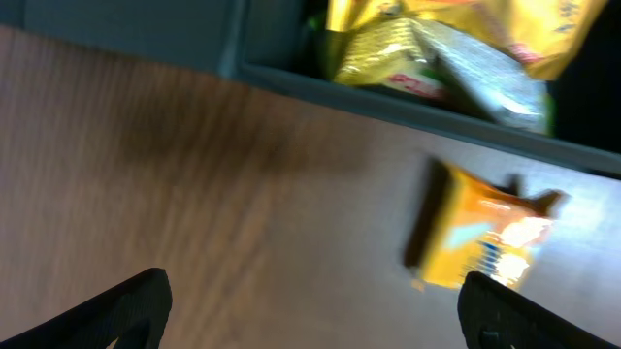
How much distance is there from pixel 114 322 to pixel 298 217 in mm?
131

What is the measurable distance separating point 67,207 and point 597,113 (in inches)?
12.81

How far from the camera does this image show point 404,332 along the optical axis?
20.1cm

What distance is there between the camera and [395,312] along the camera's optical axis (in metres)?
0.199

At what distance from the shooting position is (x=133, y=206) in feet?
0.679

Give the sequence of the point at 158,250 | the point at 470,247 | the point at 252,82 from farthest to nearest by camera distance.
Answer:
the point at 158,250, the point at 470,247, the point at 252,82

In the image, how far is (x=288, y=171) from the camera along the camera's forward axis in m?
0.191

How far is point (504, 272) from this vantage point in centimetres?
16.0

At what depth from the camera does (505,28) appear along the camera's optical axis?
133 mm

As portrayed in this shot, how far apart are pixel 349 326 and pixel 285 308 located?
43 millimetres

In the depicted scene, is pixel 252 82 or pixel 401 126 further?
pixel 401 126

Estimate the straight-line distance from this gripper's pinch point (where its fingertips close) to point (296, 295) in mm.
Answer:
119

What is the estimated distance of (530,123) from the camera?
5.43 inches

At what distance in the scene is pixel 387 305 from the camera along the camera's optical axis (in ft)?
0.653

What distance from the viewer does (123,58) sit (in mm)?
190

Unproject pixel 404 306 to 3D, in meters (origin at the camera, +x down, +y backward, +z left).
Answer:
(0.083, -0.198, -0.058)

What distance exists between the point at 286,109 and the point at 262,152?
3.0 centimetres

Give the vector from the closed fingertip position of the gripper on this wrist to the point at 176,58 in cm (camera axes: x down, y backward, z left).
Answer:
(-7.5, -1.7, 4.8)

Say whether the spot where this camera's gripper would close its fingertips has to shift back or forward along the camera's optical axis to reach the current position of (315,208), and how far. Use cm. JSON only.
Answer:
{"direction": "forward", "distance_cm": 9.8}

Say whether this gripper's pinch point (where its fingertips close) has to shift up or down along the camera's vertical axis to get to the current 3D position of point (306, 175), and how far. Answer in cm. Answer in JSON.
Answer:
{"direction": "up", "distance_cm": 3.3}

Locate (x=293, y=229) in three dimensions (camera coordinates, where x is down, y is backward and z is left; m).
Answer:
(0.034, -0.197, 0.012)

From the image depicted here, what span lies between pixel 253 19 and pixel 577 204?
0.197m

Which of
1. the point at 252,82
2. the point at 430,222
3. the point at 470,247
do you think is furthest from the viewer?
the point at 430,222

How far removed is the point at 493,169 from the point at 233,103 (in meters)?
0.155

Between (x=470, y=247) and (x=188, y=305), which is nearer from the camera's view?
(x=470, y=247)

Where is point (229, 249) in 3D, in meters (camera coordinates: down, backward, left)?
(0.049, -0.204, 0.054)

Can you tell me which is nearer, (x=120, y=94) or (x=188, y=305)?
(x=120, y=94)
